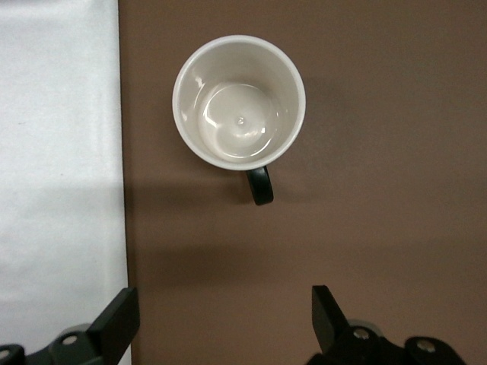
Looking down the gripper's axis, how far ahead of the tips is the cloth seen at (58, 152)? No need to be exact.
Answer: Roughly 6 inches ahead of the tips.
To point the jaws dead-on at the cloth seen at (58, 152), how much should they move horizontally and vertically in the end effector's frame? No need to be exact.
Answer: I'd say 7 inches left and 3 inches up.
